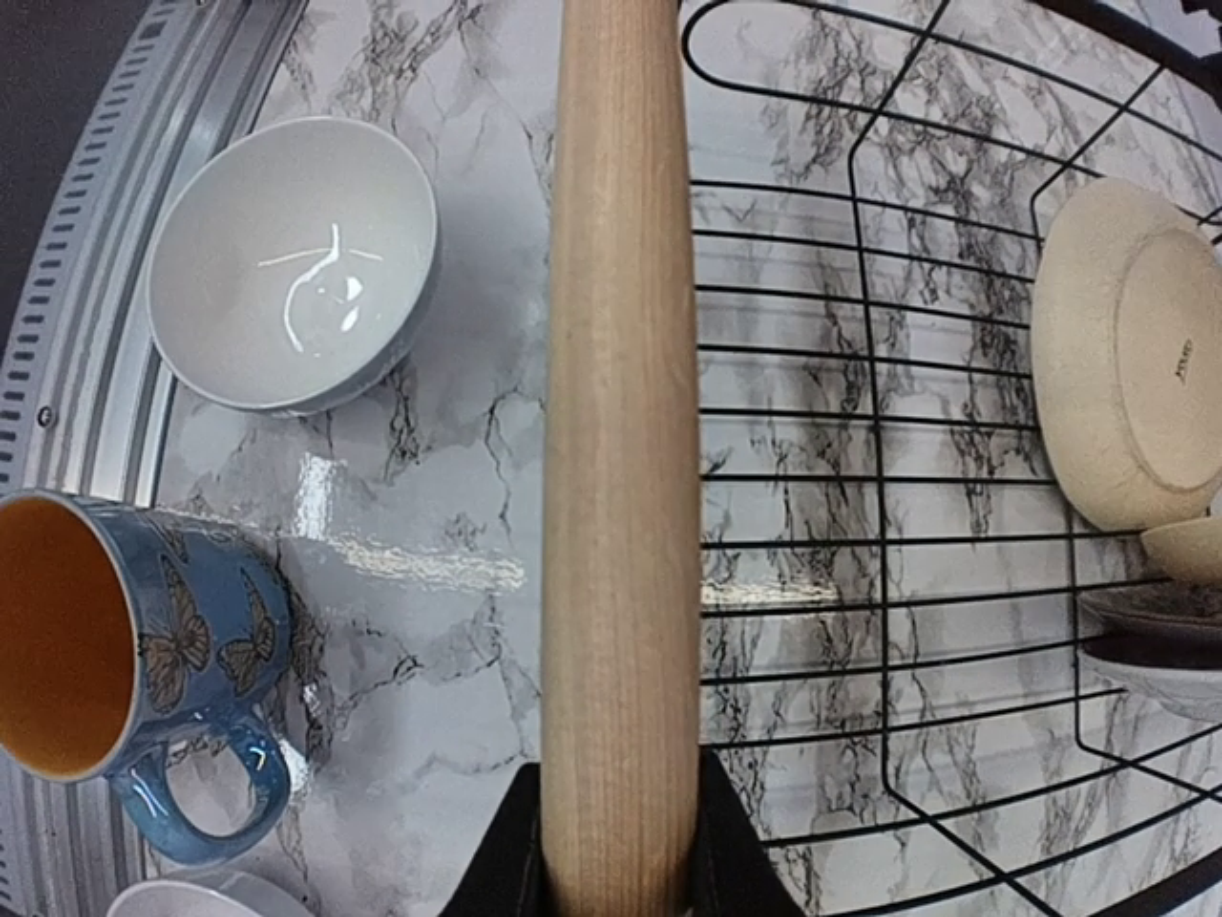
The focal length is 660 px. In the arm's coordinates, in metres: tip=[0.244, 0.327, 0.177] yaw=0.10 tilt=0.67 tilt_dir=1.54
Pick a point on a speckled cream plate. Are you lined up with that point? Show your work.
Speckled cream plate: pixel (1127, 314)
Going straight down, the gripper lands at: (611, 782)
Error right in the picture ≈ 0.256 m
Error up in the picture ≈ 0.141 m
Picture right, in the arm's axes = (cos(yaw), sin(yaw)) = (cos(0.10), sin(0.10)) = (0.995, 0.100)
Picture up, in the arm's axes = (-sin(yaw), cos(yaw)) = (-0.100, 0.995)
Move = error right × picture right + error up × picture up = 0.256 × (0.995, 0.100) + 0.141 × (-0.100, 0.995) = (0.241, 0.166) m
New position = tip + move = (0.244, 0.327) + (0.241, 0.166) = (0.485, 0.493) m
Distance to move = √(0.241² + 0.166²) = 0.293 m
Lined up (within 0.02 m)? 0.293 ≥ 0.02, so no
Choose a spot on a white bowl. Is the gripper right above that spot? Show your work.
White bowl: pixel (294, 253)
Going straight down, the gripper lands at: (611, 782)
Error right in the picture ≈ -0.119 m
Error up in the picture ≈ 0.170 m
Picture right, in the arm's axes = (cos(yaw), sin(yaw)) = (cos(0.10), sin(0.10)) = (0.995, 0.100)
Picture up, in the arm's axes = (-sin(yaw), cos(yaw)) = (-0.100, 0.995)
Move = error right × picture right + error up × picture up = -0.119 × (0.995, 0.100) + 0.170 × (-0.100, 0.995) = (-0.135, 0.157) m
New position = tip + move = (0.244, 0.327) + (-0.135, 0.157) = (0.109, 0.484) m
Distance to move = √((-0.135)² + 0.157²) = 0.207 m
Lined up (within 0.02 m)? 0.207 ≥ 0.02, so no
